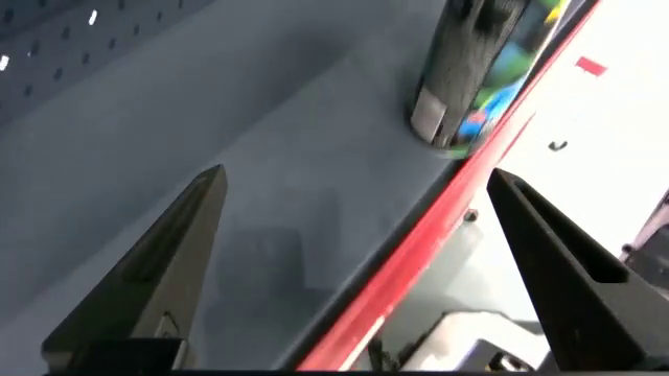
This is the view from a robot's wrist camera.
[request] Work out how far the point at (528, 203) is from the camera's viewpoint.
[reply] 108 mm
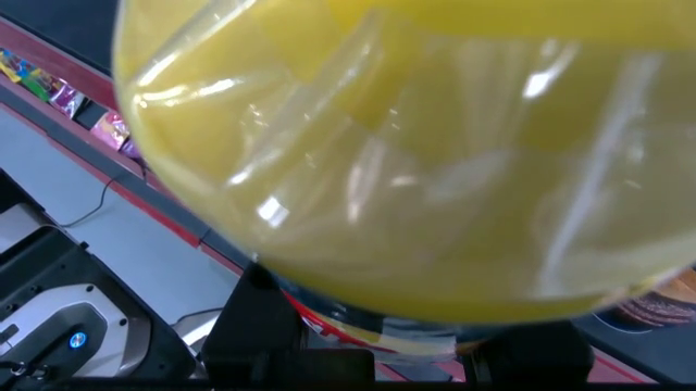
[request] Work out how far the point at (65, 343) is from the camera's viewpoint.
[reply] 381 mm
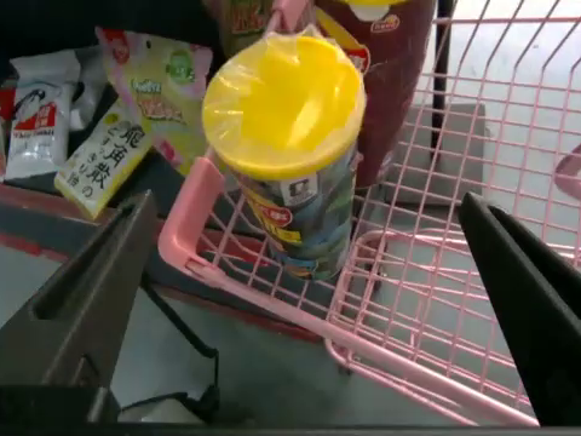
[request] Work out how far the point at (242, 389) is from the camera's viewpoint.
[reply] 933 mm
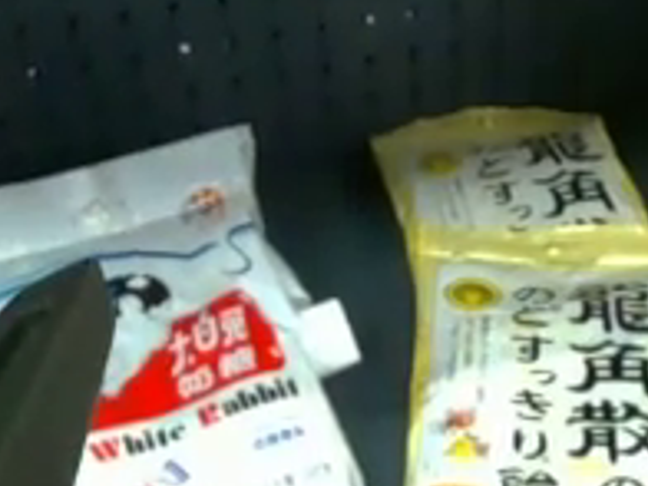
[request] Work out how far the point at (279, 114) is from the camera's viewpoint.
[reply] 613 mm
